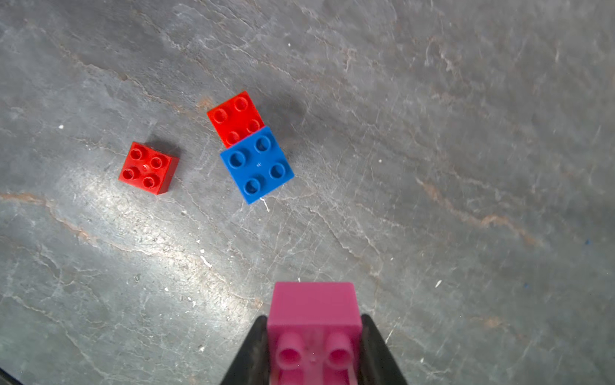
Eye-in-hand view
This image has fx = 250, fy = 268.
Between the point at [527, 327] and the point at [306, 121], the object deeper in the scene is the point at [527, 327].
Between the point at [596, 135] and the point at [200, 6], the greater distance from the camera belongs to the point at [596, 135].
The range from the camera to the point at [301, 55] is 23.2 cm.
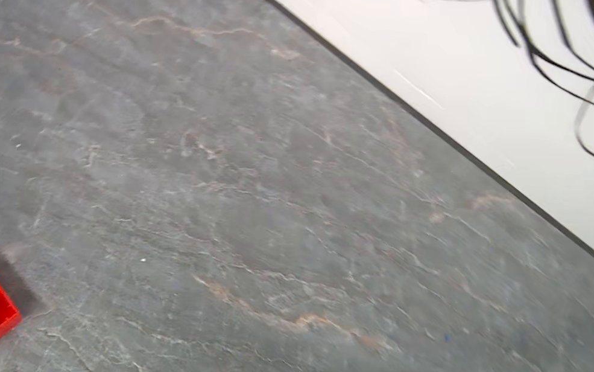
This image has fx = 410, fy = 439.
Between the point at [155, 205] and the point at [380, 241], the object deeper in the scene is the point at [380, 241].
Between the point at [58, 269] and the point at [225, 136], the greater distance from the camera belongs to the point at [225, 136].
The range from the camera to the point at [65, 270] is 27.0 cm.
